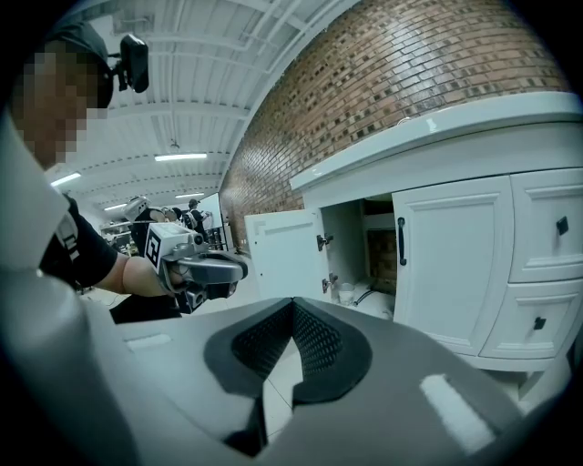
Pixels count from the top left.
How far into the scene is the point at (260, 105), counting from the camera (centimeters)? Roughly 177.6 cm
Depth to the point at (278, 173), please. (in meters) Roughly 1.608 m
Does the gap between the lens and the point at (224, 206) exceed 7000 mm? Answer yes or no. No
